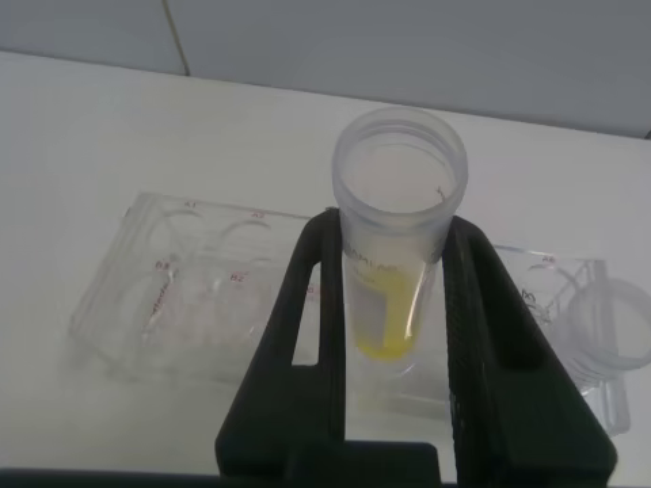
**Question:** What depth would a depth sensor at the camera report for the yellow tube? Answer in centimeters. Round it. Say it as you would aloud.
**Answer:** Eleven centimetres

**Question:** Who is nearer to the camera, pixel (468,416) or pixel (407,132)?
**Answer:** Pixel (468,416)

